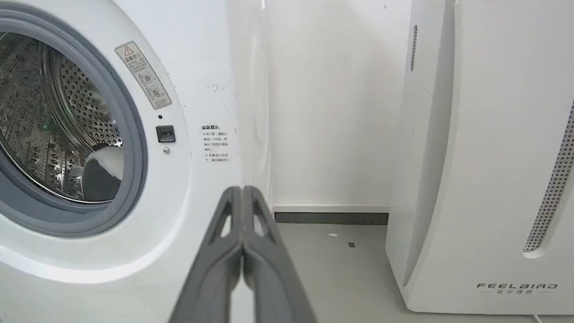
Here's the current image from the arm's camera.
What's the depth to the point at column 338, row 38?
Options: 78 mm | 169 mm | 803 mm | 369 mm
803 mm
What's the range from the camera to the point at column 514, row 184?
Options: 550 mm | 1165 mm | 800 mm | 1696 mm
550 mm
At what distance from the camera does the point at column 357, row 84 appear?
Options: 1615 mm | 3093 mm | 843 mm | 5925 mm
843 mm
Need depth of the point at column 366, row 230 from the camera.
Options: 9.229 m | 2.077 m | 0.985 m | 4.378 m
0.985 m
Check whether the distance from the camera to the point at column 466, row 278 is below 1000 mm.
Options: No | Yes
Yes
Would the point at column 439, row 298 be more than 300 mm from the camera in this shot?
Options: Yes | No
Yes
